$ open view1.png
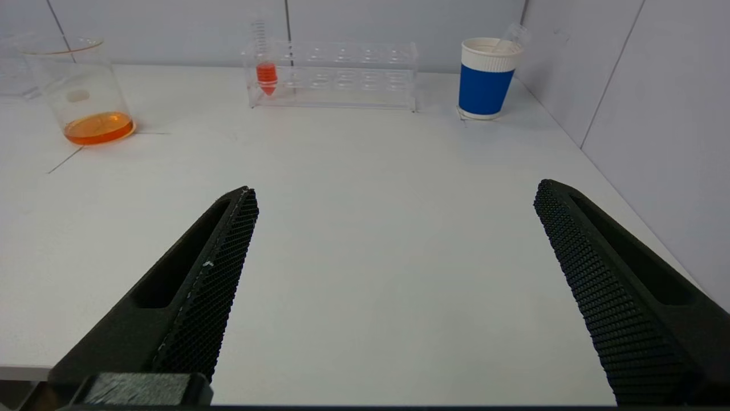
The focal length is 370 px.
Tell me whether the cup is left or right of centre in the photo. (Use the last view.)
left
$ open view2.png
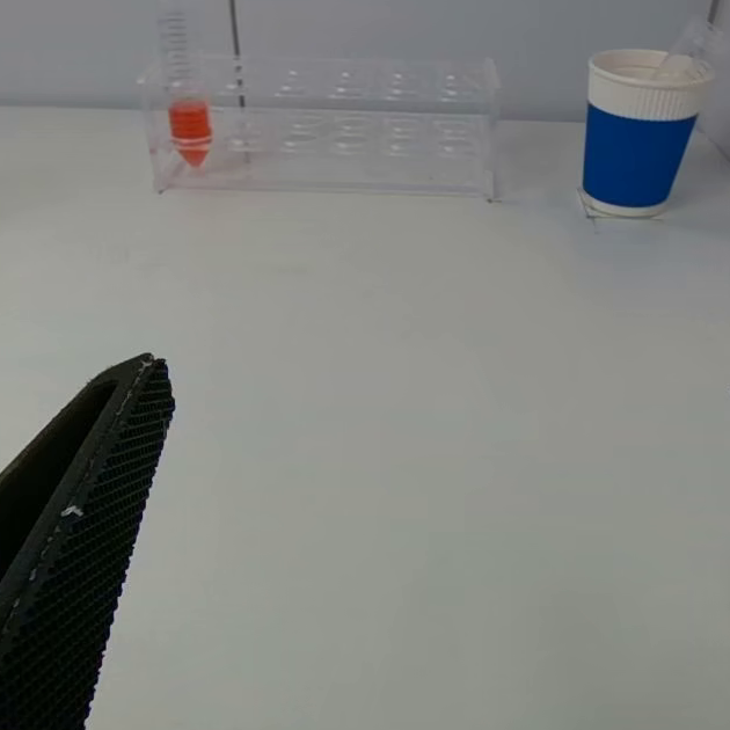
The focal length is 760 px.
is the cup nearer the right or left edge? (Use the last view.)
right
